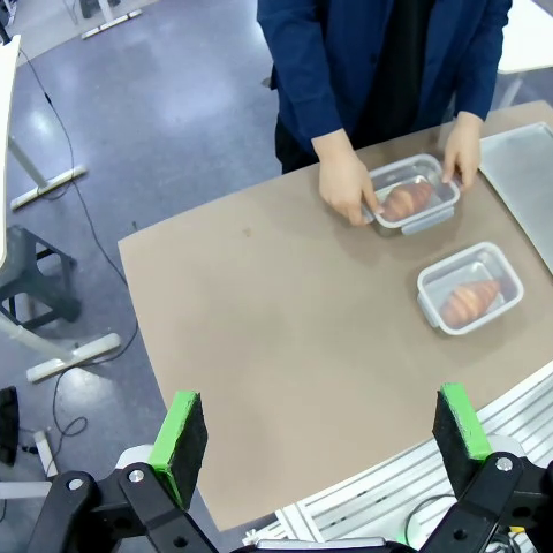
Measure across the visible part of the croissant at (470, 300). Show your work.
Actual size ≈ 6.8 cm
Endpoints: (462, 284), (479, 317)
Size in pixels = sqrt((479 - 462)^2 + (317 - 284)^2) = 37 px
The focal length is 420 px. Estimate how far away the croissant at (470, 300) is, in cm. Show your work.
Depth = focal length * actual size / size in pixels = 420 * 6.8 / 37 = 77.2 cm
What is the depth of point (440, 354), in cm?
72.9
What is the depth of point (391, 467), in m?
0.77
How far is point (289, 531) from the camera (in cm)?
72.6
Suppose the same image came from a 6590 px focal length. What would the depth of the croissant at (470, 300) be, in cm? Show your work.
Depth = focal length * actual size / size in pixels = 6590 * 6.8 / 37 = 1211.1 cm
